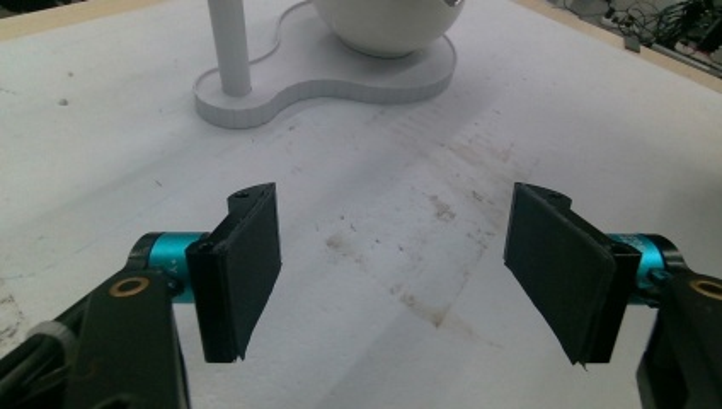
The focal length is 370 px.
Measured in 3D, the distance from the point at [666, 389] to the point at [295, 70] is 28.5 centimetres.
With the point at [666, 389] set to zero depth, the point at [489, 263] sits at 15.0 centimetres.
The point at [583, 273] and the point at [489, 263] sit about 14.4 centimetres from each other.
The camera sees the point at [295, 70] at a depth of 29.1 centimetres.
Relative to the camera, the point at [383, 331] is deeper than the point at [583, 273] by 10.3 centimetres.
